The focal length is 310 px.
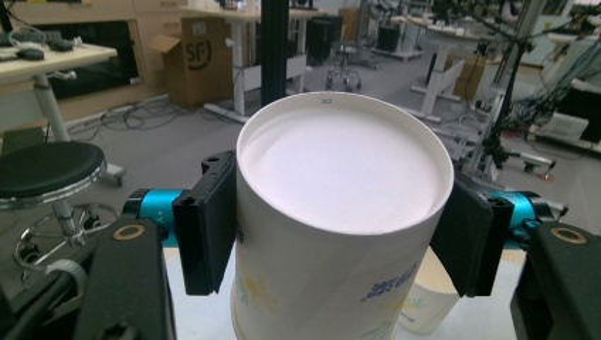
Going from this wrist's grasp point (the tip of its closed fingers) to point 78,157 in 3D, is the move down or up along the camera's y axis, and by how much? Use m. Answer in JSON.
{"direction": "up", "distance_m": 0.045}

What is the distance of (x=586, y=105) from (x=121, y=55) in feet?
10.93

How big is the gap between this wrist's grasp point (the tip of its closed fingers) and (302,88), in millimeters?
2754

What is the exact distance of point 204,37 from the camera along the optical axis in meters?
2.22

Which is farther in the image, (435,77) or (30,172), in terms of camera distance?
(435,77)

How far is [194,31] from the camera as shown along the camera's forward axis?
215.3 cm

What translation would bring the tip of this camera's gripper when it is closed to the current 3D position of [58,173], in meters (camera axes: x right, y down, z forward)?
(-0.704, 0.003, 0.763)

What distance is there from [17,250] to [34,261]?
0.07m

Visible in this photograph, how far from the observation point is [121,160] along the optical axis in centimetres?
172.3

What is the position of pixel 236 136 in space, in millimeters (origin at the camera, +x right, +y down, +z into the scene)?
(-431, -221, 2054)

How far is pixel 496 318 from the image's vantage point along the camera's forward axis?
13.64 inches

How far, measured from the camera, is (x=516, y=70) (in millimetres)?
1377

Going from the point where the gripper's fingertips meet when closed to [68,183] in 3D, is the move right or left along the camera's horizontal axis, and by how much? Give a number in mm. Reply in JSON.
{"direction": "left", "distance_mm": 668}

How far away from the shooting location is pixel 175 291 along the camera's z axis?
346 mm

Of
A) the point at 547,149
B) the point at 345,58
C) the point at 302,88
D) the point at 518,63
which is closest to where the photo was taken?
the point at 518,63

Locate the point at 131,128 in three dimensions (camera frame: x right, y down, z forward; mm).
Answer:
(-1143, -281, 2064)

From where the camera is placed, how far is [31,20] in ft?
5.81

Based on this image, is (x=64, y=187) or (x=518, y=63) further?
(x=518, y=63)

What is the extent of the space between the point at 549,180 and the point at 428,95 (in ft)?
3.25

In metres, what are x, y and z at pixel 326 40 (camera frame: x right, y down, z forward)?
(0.296, -1.477, 3.499)

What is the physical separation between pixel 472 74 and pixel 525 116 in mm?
628

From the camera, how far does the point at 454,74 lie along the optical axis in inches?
105.98

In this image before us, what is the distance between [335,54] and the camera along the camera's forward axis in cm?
361.0

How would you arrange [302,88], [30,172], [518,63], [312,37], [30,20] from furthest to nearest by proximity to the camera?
[312,37] > [302,88] > [30,20] > [518,63] > [30,172]

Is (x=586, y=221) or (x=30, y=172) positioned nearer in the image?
(x=30, y=172)

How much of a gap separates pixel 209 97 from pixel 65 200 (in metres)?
1.60

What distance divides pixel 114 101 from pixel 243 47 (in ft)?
3.61
